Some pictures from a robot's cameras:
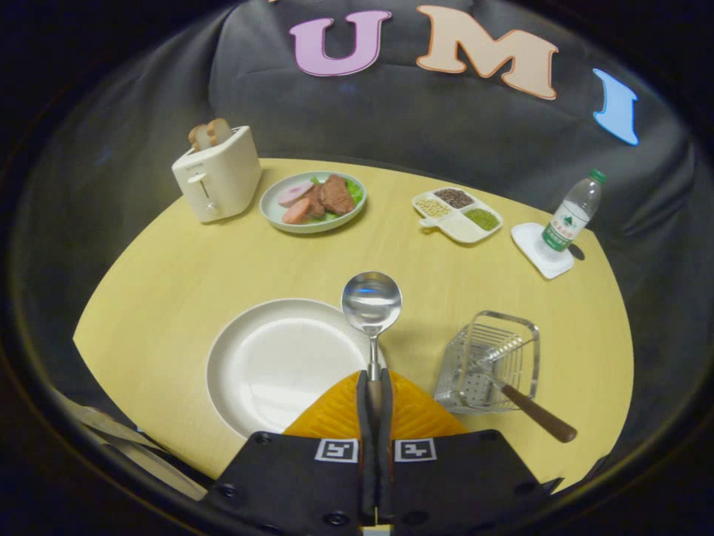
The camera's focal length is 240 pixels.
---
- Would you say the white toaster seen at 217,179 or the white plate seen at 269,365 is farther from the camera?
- The white toaster is deeper.
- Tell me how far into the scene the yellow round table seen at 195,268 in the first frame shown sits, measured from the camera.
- It's roughly 38.1 cm from the lens.
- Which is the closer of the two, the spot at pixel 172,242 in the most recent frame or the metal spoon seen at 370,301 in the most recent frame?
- The metal spoon seen at 370,301 in the most recent frame, it seems.
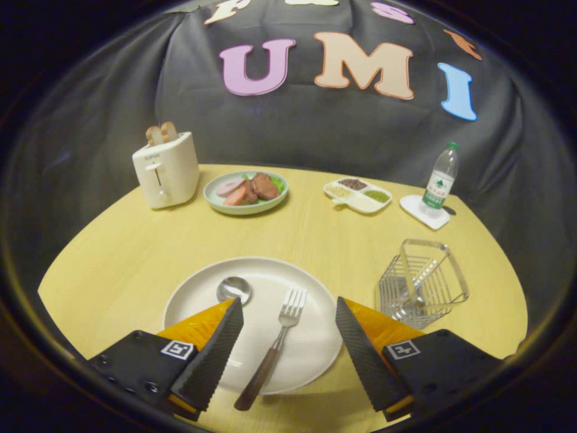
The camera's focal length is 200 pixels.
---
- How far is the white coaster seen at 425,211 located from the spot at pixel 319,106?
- About 49.3 cm apart.
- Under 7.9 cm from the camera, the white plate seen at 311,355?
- no
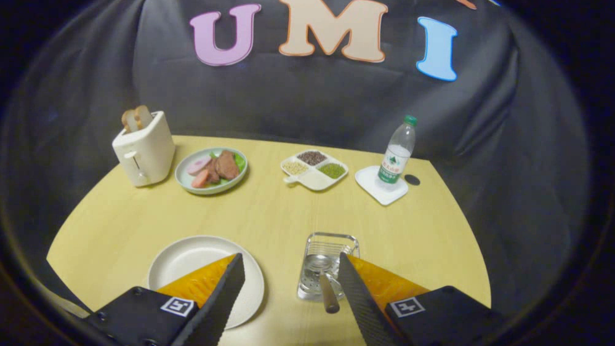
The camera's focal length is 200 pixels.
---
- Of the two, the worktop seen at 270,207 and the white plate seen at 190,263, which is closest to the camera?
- The white plate is closest.
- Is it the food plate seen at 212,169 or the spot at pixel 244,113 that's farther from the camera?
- The spot at pixel 244,113 is further away.
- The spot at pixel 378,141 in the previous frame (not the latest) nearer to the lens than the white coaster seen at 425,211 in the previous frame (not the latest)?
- no
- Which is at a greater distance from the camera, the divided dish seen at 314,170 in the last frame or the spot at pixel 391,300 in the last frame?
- The divided dish seen at 314,170 in the last frame, it's more distant.
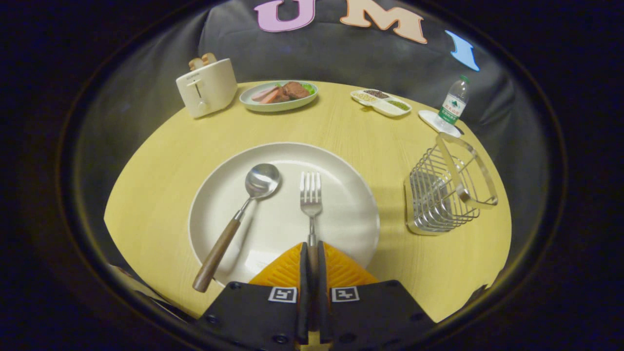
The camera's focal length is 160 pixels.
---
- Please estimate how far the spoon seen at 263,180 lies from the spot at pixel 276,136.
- I'd say 12.7 cm.
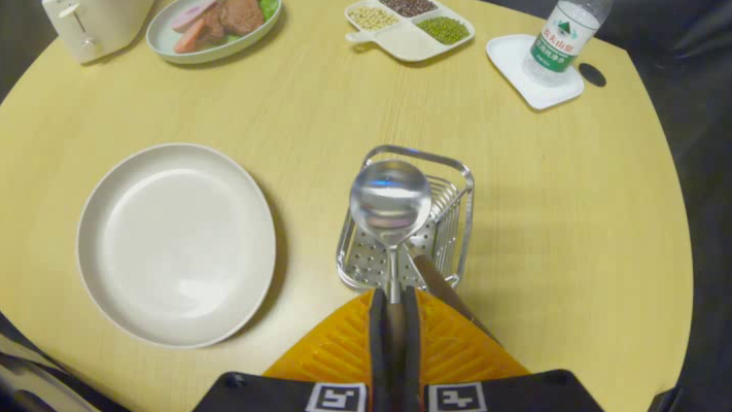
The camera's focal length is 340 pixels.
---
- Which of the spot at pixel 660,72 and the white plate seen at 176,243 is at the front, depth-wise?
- The white plate seen at 176,243 is closer.
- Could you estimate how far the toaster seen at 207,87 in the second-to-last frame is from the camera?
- Roughly 26.3 cm from the viewpoint.
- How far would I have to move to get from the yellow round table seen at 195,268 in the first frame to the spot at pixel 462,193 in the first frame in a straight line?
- Just about 57.6 cm.
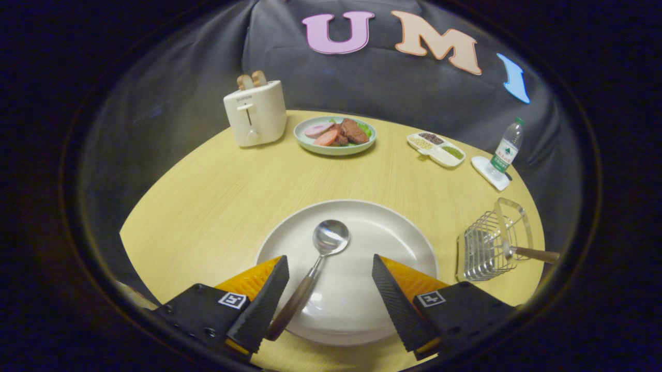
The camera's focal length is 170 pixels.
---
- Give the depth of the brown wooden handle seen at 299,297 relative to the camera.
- Somewhere near 14.2 cm.
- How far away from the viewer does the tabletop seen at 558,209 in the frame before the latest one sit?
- 32.9 cm from the camera.
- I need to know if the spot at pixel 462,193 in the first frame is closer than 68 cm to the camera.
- yes
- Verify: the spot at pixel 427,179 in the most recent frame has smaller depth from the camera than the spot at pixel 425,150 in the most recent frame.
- yes
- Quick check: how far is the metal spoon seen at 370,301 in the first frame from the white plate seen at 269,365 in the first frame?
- Somewhere around 18.3 cm.
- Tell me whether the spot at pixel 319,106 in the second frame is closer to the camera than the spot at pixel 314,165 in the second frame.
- yes
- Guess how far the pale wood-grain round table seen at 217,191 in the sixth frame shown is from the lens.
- The pale wood-grain round table seen at 217,191 in the sixth frame shown sits about 29.3 cm away.
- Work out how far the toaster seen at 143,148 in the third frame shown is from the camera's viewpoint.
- Around 38.6 cm.
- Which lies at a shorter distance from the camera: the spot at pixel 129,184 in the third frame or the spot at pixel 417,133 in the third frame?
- Closer: the spot at pixel 129,184 in the third frame
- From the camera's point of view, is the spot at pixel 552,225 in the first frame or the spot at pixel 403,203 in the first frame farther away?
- My answer is the spot at pixel 403,203 in the first frame.
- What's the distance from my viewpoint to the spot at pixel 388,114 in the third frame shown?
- The camera is 62.8 cm from the spot at pixel 388,114 in the third frame shown.
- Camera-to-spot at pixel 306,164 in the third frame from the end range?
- 22.2 cm from the camera.
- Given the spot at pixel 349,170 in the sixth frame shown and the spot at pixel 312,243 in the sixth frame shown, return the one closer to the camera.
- The nearer one is the spot at pixel 312,243 in the sixth frame shown.
